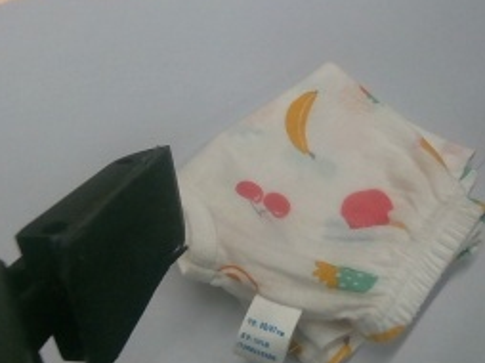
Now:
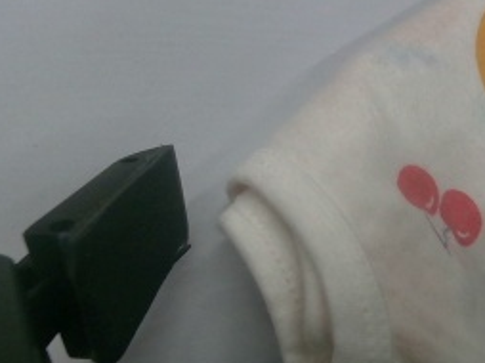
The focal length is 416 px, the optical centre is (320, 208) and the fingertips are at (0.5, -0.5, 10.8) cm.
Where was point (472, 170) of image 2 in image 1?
[284, 182]
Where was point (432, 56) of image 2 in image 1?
[259, 130]
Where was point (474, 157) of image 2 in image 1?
[286, 176]
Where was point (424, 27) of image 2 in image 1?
[255, 117]
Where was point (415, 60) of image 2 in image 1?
[249, 133]
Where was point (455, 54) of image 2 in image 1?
[273, 128]
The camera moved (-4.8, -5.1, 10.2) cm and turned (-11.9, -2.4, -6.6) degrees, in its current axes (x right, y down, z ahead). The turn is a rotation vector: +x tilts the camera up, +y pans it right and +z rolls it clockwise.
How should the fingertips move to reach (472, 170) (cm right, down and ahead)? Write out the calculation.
Same point in image 1: (284, 182)
Lens distortion: small
Without the rotation = (284, 182) rotated by (11.9, 2.4, 6.6) degrees = (309, 90)
Disparity in x = 309 − 472 = -163 px
Pixels from centre = 309 − 320 = -11 px
Depth = (focal length × move right − pixels from centre × move ahead) ÷ disparity = (416 × (-4.8) − (-11) × 10.2) ÷ (-163) = (-1996.8 − (-112.2)) ÷ (-163) = -1884.6 ÷ (-163) = 11.6 cm
Right of the camera = (x − centre x) × depth ÷ focal length = (472 − 320) × 11.6 ÷ 416 = 4.2 cm
Down from the camera = (y − centre y) × depth ÷ focal length = (170 − 208) × 11.6 ÷ 416 = -1.1 cm
Offset = (right, down, depth) − fingertips = (4.2, -1.1, 11.6) − (0.5, -0.5, 10.8) = (3.7, -0.6, 0.8) cm
Between the fingers? maybe
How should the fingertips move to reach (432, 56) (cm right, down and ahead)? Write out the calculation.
Same point in image 1: (259, 130)
Lens distortion: small
Without the rotation = (259, 130) rotated by (11.9, 2.4, 6.6) degrees = (288, 30)
Disparity in x = 288 − 432 = -144 px
Pixels from centre = 288 − 320 = -32 px
Depth = (focal length × move right − pixels from centre × move ahead) ÷ disparity = (416 × (-4.8) − (-32) × 10.2) ÷ (-144) = (-1996.8 − (-326.4)) ÷ (-144) = -1670.4 ÷ (-144) = 11.6 cm
Right of the camera = (x − centre x) × depth ÷ focal length = (432 − 320) × 11.6 ÷ 416 = 3.1 cm
Down from the camera = (y − centre y) × depth ÷ focal length = (56 − 208) × 11.6 ÷ 416 = -4.2 cm
Offset = (right, down, depth) − fingertips = (3.1, -4.2, 11.6) − (0.5, -0.5, 10.8) = (2.6, -3.7, 0.8) cm
Between the fingers? no
